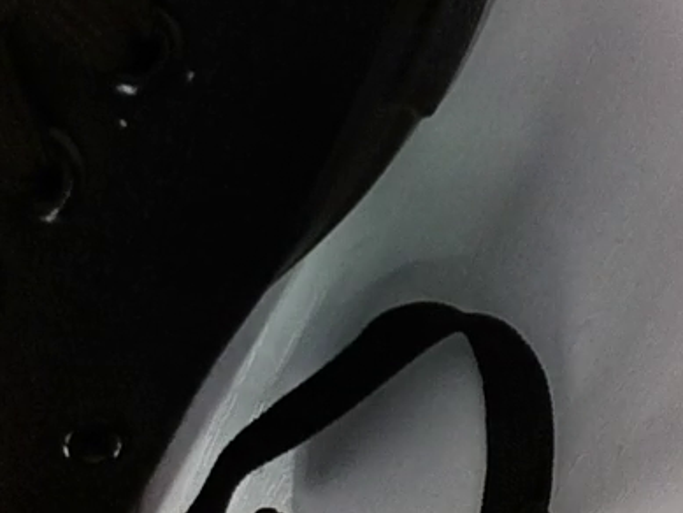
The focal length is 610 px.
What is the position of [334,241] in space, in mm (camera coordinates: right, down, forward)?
(-1, -2, 98)

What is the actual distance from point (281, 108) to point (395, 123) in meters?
0.023

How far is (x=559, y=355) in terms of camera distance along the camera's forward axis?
9.1 cm

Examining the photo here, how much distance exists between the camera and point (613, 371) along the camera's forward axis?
8.8 cm

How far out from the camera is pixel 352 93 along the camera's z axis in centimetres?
6.3

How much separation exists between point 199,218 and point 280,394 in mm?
51

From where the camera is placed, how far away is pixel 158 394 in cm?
6.6

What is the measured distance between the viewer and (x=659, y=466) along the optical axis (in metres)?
0.088

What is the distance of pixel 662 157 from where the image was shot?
0.273ft

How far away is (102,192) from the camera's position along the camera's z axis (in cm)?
5.7

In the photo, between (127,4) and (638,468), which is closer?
(127,4)

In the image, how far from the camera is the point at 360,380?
98mm

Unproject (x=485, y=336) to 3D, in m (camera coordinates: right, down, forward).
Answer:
(0.022, 0.013, 0.093)

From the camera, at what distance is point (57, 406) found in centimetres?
6.2

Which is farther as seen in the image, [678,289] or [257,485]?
[257,485]

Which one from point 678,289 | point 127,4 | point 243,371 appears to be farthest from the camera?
point 243,371

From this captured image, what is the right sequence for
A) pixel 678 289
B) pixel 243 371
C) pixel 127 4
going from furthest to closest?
pixel 243 371 > pixel 678 289 > pixel 127 4

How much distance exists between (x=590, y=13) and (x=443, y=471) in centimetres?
7.9

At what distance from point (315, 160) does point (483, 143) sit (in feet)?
0.118

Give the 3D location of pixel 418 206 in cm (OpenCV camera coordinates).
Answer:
(1.2, -0.8, 9.4)

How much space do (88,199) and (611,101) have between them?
74 mm

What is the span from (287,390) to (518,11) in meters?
0.073

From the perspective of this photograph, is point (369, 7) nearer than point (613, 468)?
Yes
